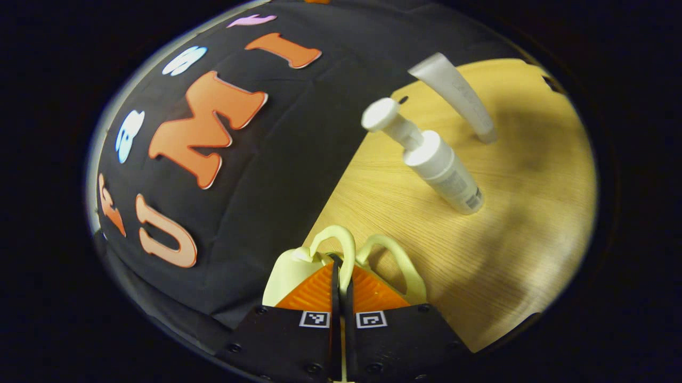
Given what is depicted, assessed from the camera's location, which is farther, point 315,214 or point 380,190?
point 315,214

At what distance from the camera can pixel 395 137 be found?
12.2cm

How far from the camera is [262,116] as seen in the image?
41.4cm

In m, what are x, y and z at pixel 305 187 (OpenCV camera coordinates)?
(-0.109, -0.024, 0.533)

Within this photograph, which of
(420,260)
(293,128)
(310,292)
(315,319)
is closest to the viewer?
(315,319)

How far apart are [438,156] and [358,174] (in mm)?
371

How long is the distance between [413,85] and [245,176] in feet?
2.142

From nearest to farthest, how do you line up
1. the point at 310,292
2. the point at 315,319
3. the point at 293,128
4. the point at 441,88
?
the point at 315,319, the point at 310,292, the point at 441,88, the point at 293,128

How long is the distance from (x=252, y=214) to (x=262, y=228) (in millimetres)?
63

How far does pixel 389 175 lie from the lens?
1.204 ft

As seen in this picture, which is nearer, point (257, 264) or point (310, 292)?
point (310, 292)

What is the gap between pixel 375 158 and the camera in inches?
17.85

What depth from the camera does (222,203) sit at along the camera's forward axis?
431 mm

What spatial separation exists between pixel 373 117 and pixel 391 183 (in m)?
0.252

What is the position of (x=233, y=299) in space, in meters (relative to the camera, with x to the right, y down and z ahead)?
(-0.436, 0.490, 0.468)

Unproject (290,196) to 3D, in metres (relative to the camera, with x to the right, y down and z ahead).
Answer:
(-0.154, 0.008, 0.519)

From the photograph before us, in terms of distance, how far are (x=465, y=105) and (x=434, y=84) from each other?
53 mm

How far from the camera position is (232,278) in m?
0.479

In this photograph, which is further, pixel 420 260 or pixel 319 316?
pixel 420 260

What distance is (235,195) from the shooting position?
443 mm

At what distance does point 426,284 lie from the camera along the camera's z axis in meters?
0.173

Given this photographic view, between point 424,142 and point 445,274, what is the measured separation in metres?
0.178

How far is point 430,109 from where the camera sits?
32.7cm
